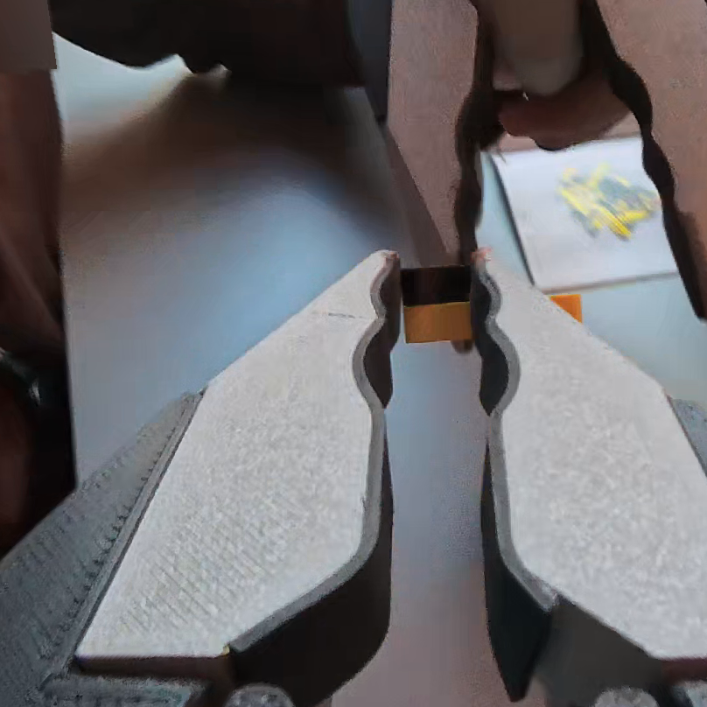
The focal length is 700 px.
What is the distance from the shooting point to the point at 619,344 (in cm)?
31.3

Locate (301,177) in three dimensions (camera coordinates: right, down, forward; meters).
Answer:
(-0.028, -0.107, 0.429)

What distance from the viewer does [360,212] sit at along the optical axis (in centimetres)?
40.0

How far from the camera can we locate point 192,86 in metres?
0.517

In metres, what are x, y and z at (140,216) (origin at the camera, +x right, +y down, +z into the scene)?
(-0.119, -0.080, 0.425)

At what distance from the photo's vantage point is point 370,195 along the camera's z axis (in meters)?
0.410

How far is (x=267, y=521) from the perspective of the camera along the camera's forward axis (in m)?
0.079

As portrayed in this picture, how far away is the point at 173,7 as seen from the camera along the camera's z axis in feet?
1.430

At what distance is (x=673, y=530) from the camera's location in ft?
0.240

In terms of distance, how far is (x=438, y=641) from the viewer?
245mm

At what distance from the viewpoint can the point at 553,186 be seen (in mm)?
379
